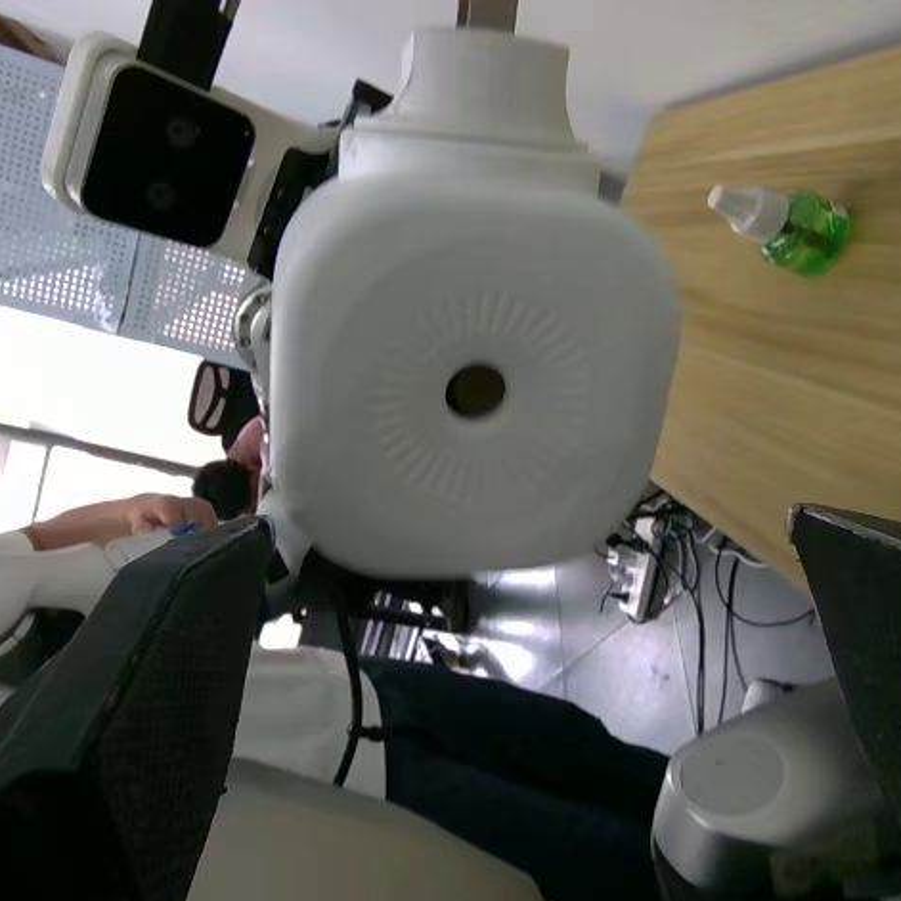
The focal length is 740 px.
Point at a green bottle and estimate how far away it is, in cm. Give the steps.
Position in the image: (800, 230)
Edge pixels: (710, 194), (843, 248)
Size in the image = √((843 − 710)² + (248 − 194)²) = 144 px
Actual size ≈ 8.1 cm
Distance from the camera = focal length × actual size ÷ size in the image = 740 × 8.1 ÷ 144 = 41.6 cm
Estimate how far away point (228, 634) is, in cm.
8.6
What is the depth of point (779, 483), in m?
0.424
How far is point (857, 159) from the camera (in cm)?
41.7
